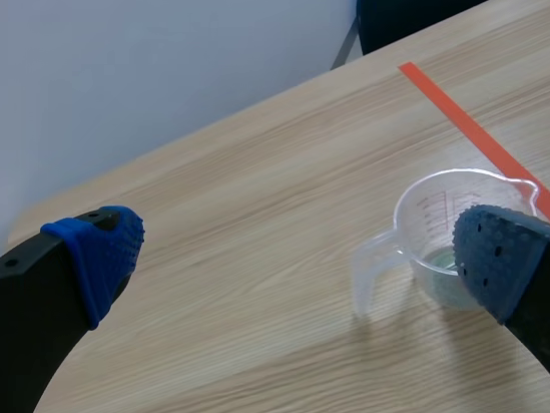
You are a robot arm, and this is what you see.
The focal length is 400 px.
(1) Is the surface at x=442, y=53 nearer than 100 cm to the camera or not? Answer yes or no.
Solution: Yes.
(2) Is the surface at x=269, y=81 nearer than 300 cm to the camera or not? Answer yes or no.
Solution: Yes.
(3) Is the surface at x=215, y=107 nearer than 42 cm to the camera or not? Answer yes or no.
Solution: No.
(4) Is the surface at x=179, y=149 nearer than 100 cm to the camera or not? Answer yes or no.
Solution: Yes.
(5) Is the surface at x=262, y=297 nearer than 20 cm to the camera or not? Answer yes or no.
Solution: No.
